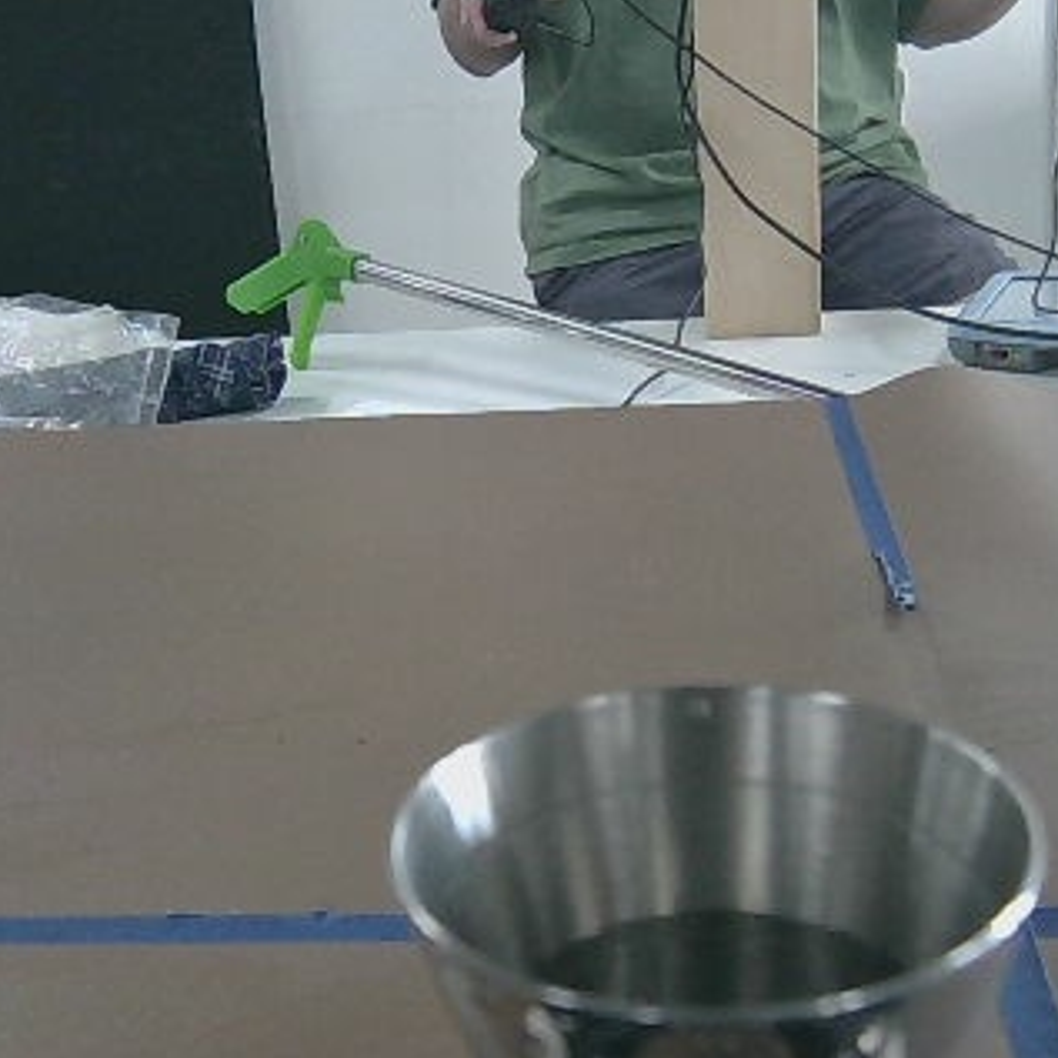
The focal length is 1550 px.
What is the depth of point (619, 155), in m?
1.57
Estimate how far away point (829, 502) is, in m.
0.54
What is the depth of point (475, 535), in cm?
53.7
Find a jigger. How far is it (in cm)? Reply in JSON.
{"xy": [719, 916], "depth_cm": 13.7}
